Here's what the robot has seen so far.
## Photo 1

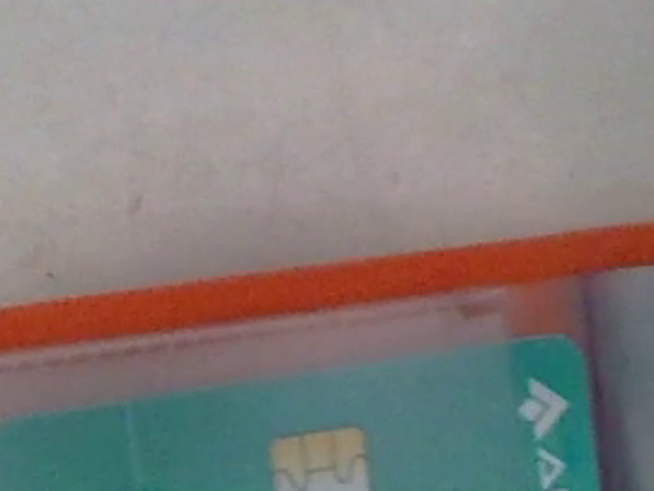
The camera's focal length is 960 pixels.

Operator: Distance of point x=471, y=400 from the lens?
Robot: 79 mm
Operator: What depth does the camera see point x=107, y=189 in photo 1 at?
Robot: 96 mm
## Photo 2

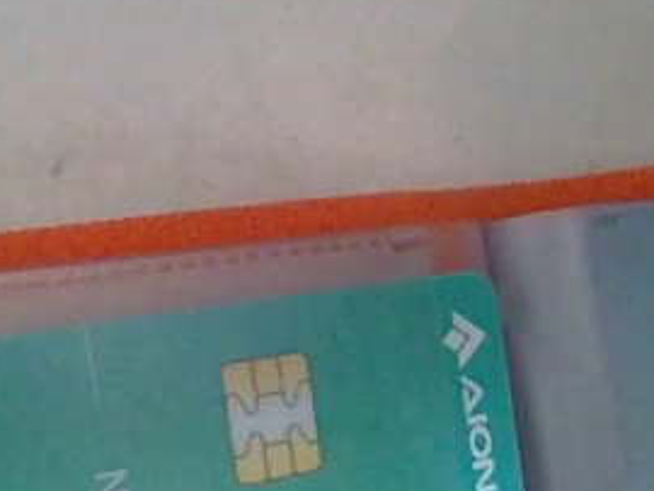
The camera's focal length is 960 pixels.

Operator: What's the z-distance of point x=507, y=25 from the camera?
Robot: 115 mm
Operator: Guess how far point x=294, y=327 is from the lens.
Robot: 84 mm
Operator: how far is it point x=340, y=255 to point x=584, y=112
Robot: 44 mm
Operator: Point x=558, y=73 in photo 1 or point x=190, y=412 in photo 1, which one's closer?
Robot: point x=190, y=412 in photo 1
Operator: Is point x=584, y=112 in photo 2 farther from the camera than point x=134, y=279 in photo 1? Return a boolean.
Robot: true
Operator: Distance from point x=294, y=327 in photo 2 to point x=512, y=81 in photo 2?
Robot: 48 mm
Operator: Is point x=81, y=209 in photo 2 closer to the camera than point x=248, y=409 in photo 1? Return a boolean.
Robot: false
